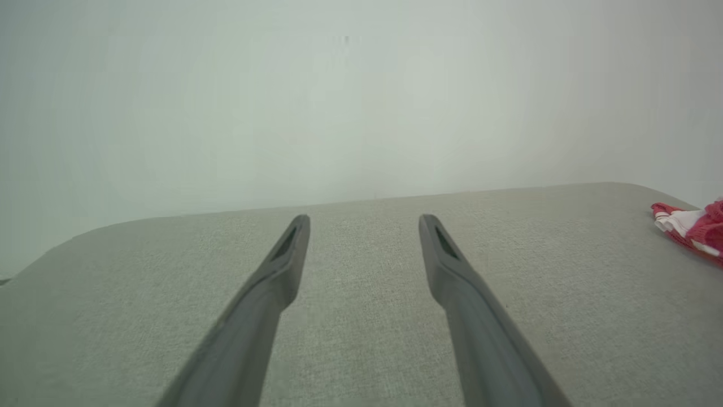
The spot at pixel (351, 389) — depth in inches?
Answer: 6.8
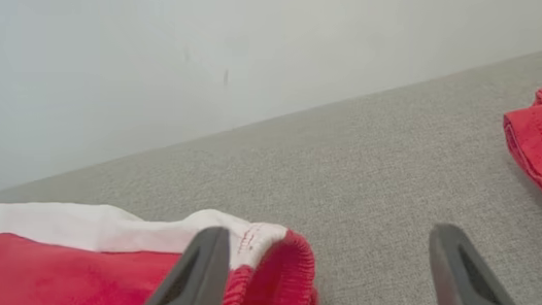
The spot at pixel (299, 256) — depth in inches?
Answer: 7.3
